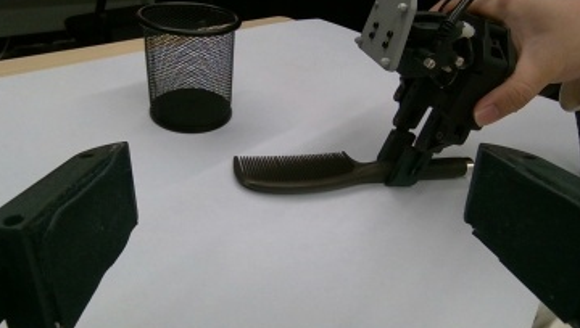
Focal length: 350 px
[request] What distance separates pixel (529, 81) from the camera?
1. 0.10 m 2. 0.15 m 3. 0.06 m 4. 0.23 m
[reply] 4.
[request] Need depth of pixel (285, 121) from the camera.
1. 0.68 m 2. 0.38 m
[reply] 2.
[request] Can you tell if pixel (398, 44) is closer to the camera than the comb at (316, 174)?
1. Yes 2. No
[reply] 1.
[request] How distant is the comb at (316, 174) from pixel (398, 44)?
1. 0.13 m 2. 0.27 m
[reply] 1.
